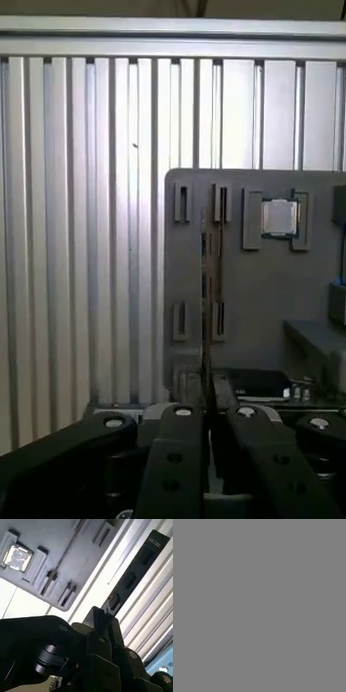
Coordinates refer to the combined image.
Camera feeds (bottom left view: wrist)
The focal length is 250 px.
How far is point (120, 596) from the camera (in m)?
0.144
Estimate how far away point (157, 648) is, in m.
0.465
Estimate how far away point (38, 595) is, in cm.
40.8
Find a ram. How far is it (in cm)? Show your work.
Location: (135, 572)
Endpoints: (108, 612), (161, 533)
Apparent size = √((161 − 108)² + (612 − 533)²) = 95 px
True size ≈ 5.3 cm
Distance from the camera = focal length × true size ÷ apparent size = 250 × 5.3 ÷ 95 = 13.9 cm
